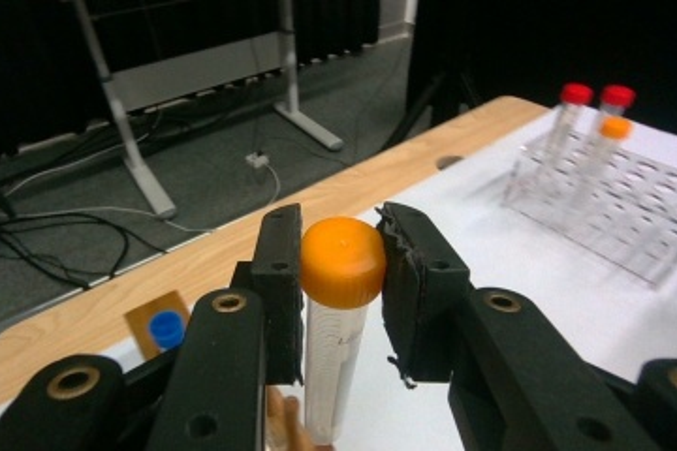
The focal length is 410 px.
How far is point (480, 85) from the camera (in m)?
1.52
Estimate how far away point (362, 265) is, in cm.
8.9
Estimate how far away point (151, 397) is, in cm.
6.8
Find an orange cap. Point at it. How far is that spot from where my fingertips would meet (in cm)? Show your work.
Where the fingertips would meet: at (337, 253), depth ~ 11.4 cm
Orange cap: at (343, 258), depth ~ 9.0 cm
Forward = object depth - fingertip depth = 9.0 - 11.4 = -2.4 cm
Right of the fingertips ~ -0.1 cm
Down from the fingertips ~ 0.0 cm
Straight-line distance = sqrt(forward**2 + right**2 + down**2) = sqrt((-2.4)**2 + (-0.1)**2 + 0.0**2) = 2.4 cm
